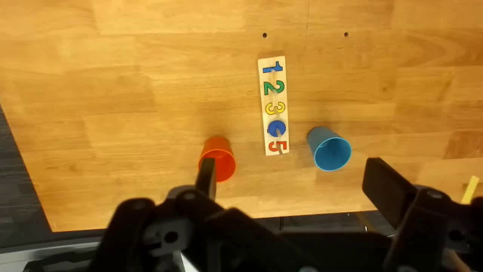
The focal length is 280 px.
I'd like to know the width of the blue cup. approx. 9.8 cm
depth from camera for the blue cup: approx. 60.9 cm
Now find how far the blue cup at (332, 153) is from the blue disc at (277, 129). approx. 13.3 cm
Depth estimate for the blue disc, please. approx. 60.4 cm
